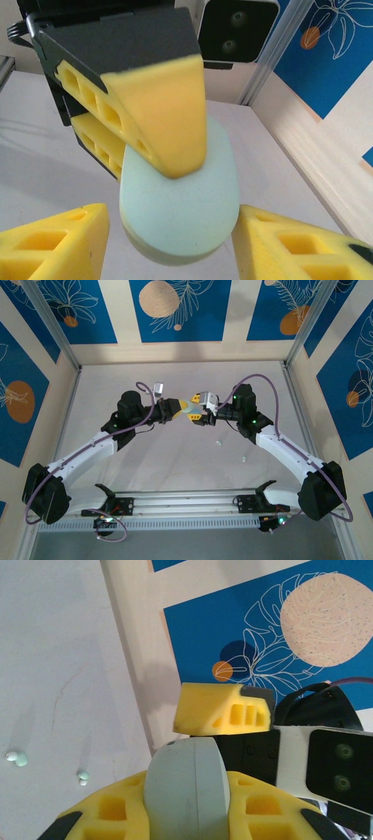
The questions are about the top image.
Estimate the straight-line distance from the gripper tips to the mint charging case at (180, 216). 0.016 metres
